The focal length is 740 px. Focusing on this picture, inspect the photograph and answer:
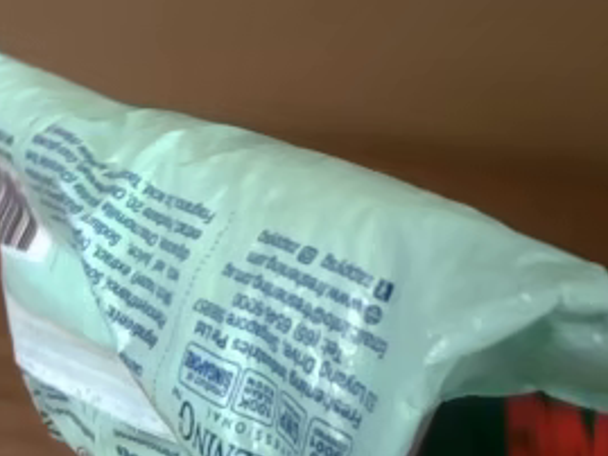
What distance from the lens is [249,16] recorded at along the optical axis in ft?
0.882

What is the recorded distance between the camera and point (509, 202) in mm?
363

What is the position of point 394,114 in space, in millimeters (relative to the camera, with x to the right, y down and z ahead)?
(41, -51, 330)

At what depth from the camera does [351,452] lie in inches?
2.55

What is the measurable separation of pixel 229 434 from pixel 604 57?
0.290 meters

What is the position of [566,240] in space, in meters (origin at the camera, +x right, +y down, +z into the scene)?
(0.129, 0.006, 0.363)

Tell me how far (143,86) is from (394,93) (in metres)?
0.106

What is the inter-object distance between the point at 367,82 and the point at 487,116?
66 millimetres

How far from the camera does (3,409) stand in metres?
0.246

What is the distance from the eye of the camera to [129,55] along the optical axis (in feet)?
0.920

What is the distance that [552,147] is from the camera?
36.7 cm

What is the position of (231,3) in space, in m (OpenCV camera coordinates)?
(-0.026, -0.081, 0.262)

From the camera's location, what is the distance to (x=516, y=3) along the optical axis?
0.277 meters

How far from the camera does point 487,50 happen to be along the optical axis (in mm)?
298

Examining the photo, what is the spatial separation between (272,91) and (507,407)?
0.159m

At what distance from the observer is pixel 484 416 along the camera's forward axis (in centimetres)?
28.3
